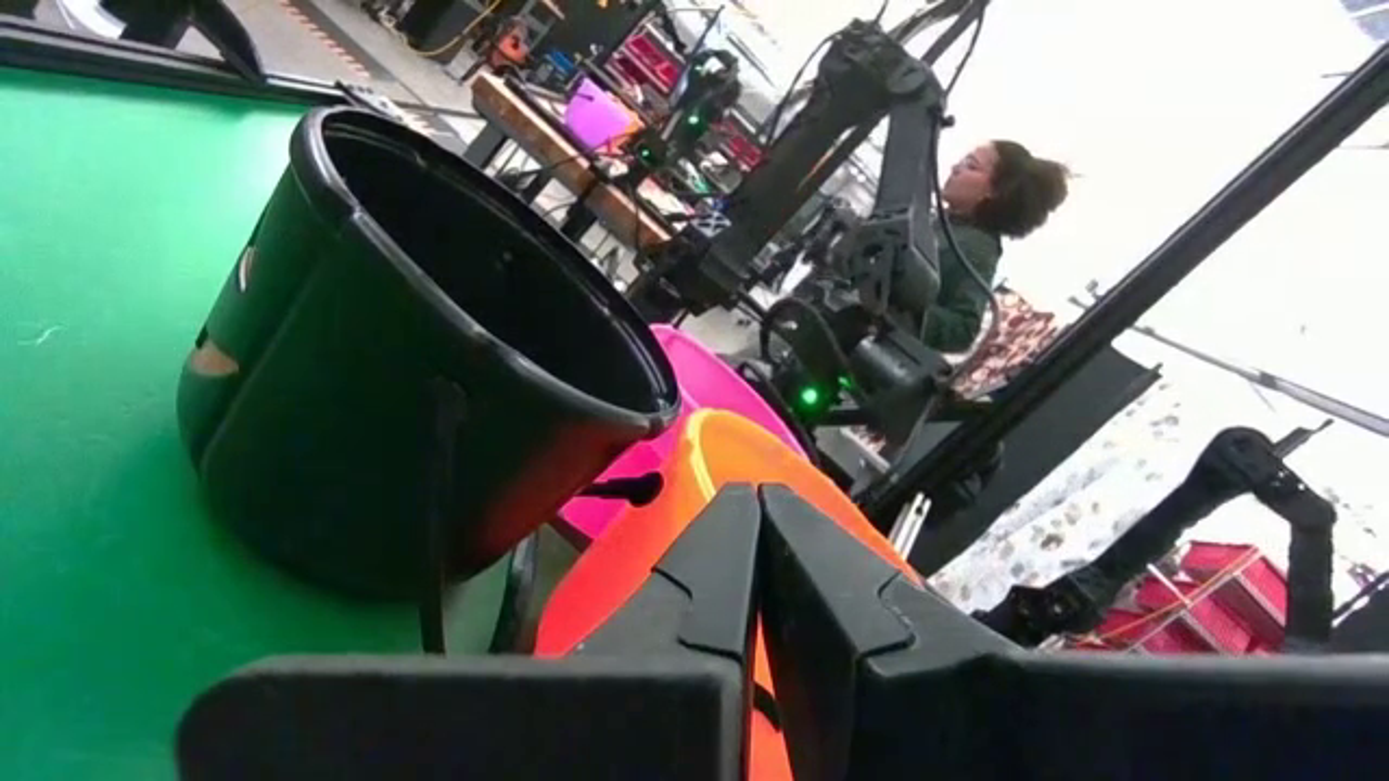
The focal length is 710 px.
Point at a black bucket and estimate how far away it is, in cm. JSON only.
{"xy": [406, 289], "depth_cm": 20.4}
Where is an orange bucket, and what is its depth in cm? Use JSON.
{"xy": [725, 454], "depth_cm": 33.8}
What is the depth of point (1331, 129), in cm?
66.8
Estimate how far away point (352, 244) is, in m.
0.206
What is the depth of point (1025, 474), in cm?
323.8
